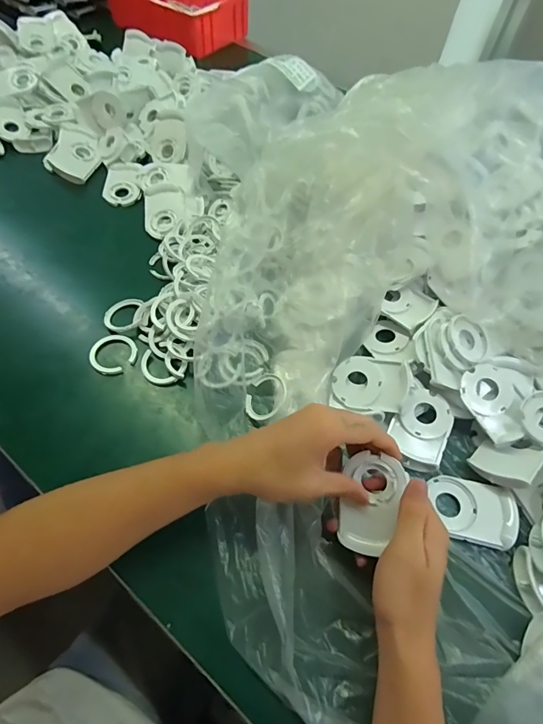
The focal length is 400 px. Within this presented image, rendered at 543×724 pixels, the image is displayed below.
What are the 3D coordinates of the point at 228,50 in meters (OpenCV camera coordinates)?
(-0.109, -0.790, 1.024)

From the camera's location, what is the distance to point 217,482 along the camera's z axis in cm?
31.8

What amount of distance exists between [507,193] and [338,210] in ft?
0.706

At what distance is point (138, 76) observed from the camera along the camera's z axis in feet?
2.385

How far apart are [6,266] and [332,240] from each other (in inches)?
17.09

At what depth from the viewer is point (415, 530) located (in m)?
0.303

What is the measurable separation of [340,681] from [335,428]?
195 mm

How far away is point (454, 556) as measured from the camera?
366 mm

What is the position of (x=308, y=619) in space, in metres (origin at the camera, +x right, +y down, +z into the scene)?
(0.030, 0.211, 0.331)

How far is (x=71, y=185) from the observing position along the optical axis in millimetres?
649

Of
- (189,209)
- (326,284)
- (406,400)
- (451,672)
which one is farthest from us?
(189,209)

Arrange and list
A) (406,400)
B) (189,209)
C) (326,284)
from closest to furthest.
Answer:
(406,400) < (326,284) < (189,209)

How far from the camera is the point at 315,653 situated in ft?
1.056

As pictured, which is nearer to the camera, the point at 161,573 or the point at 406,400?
the point at 161,573

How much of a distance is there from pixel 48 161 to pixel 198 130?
26.0 centimetres

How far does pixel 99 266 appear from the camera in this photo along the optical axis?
0.545m

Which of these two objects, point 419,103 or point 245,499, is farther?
point 419,103

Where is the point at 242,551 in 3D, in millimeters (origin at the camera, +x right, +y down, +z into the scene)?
(-26, 169, 361)

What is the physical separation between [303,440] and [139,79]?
0.746 metres

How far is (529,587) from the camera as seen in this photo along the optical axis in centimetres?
35.0

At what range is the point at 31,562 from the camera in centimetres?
31.6

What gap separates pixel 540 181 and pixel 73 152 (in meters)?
0.677

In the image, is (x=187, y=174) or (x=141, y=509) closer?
(x=141, y=509)
